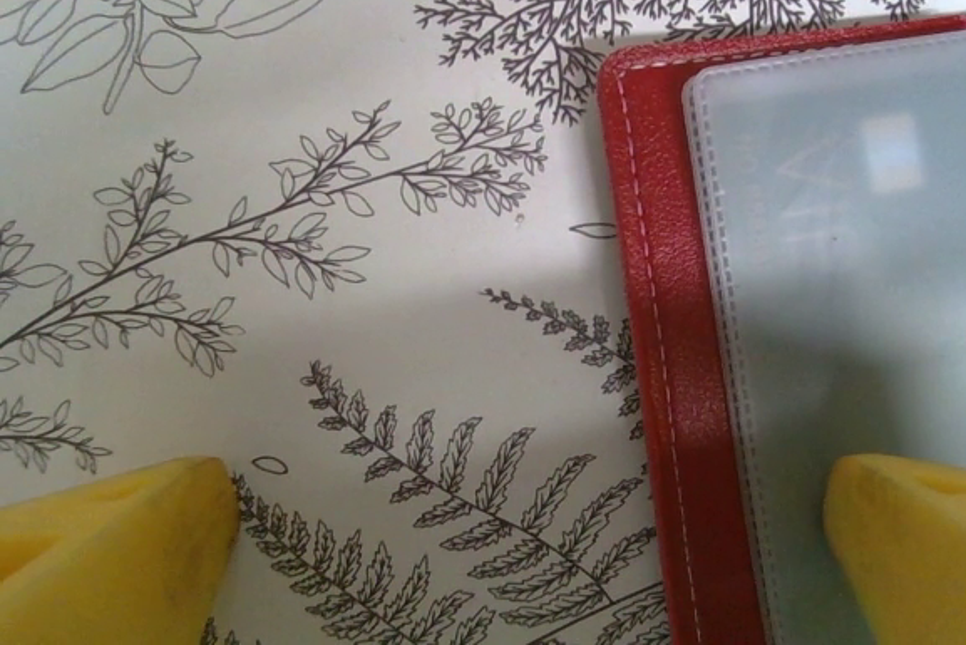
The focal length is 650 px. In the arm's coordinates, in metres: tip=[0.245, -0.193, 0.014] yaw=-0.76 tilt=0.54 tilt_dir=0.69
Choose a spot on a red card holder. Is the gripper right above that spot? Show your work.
Red card holder: pixel (709, 568)
Going straight down, the gripper lands at: (552, 475)
Error right in the image ≈ 0.023 m
Error up in the image ≈ -0.014 m
Image right, in the arm's axes = (cos(yaw), sin(yaw)) = (cos(-0.76), sin(-0.76)) = (0.725, -0.689)
Image up, in the arm's axes = (-sin(yaw), cos(yaw)) = (0.689, 0.725)
Move = error right * image right + error up * image up = 0.023 * (0.725, -0.689) + (-0.014) * (0.689, 0.725) = (0.007, -0.026) m
Target = tip + move = (0.245, -0.193) + (0.007, -0.026) = (0.252, -0.219) m
Distance to move = sqrt(0.007^2 + (-0.026)^2) = 0.027 m
Lined up (within 0.02 m)? 0.027 >= 0.02, so no
